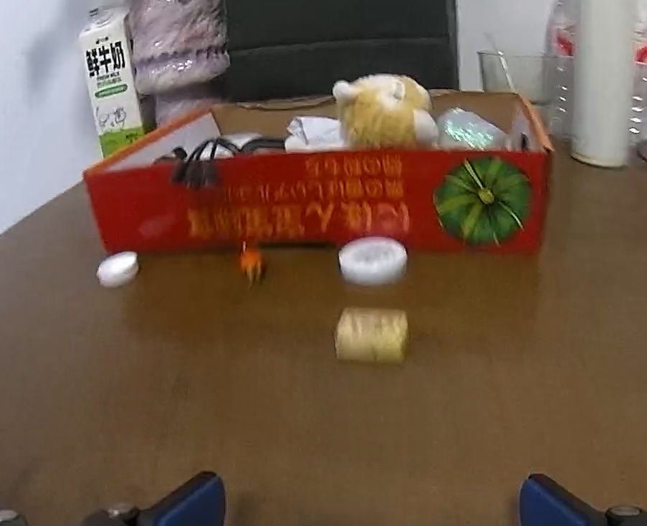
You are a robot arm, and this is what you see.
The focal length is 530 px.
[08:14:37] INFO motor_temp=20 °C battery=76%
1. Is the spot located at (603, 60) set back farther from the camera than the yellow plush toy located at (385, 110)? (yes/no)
Yes.
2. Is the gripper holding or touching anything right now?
No, nothing visible.
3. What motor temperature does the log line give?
20 °C
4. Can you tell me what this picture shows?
A brown tabletop holds a few small items in front of an open red box with a plush toy in it, with a carton and bottles behind and two dark blue gripper tips at the bottom edge.
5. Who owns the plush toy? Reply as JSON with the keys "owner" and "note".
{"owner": null, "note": "The photo can't show who owns it."}
